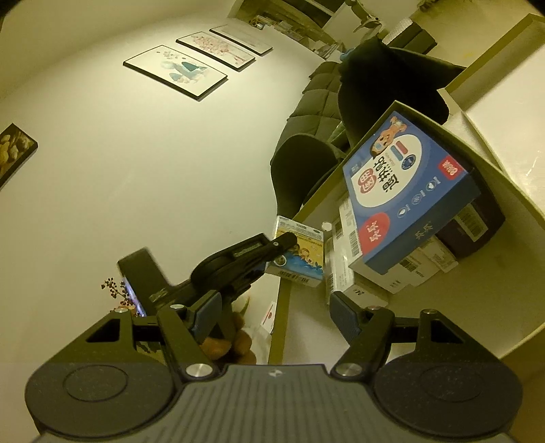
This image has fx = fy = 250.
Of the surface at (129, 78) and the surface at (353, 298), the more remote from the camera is the surface at (129, 78).
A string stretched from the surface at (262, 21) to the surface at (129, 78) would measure 294 cm.
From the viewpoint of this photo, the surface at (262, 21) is 293 cm away.
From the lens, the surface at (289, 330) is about 26 cm away.
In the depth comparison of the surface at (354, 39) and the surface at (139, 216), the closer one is the surface at (139, 216).
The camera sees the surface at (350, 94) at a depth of 76 cm.
